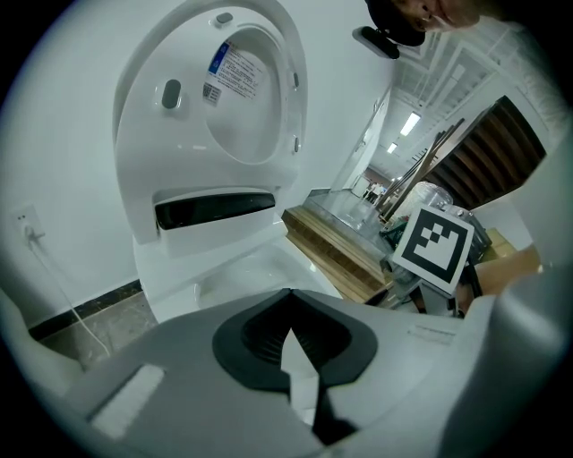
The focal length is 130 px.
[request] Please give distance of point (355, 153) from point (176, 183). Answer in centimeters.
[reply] Around 243.4 centimeters, point to point.
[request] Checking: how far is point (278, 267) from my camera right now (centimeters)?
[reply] Depth: 43.0 centimeters.
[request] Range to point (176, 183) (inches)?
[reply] Maybe 5.9 inches.
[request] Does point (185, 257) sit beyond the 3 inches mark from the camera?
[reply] yes
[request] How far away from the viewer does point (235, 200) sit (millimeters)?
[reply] 271 millimeters, roughly.
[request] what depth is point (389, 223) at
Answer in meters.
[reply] Close to 2.018 meters.
